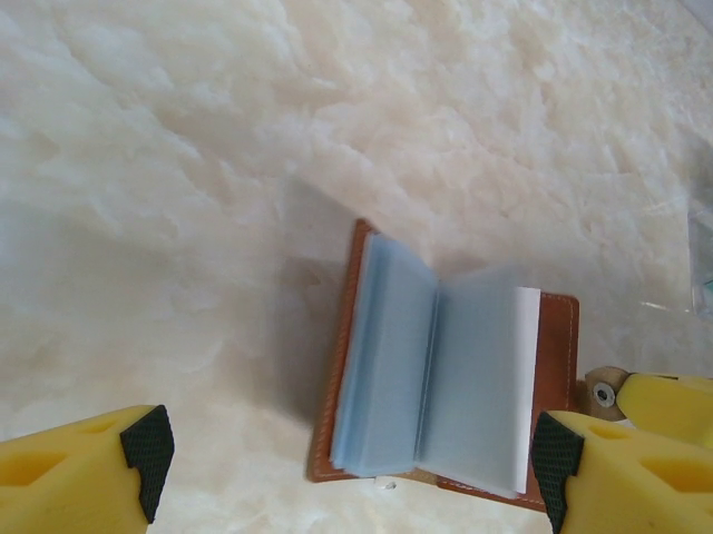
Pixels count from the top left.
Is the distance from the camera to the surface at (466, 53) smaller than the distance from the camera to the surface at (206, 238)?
No
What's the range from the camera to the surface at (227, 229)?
19.9 cm
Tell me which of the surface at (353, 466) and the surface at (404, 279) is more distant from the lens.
The surface at (404, 279)
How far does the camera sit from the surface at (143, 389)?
17.2 cm
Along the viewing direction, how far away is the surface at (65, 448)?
7.2 cm
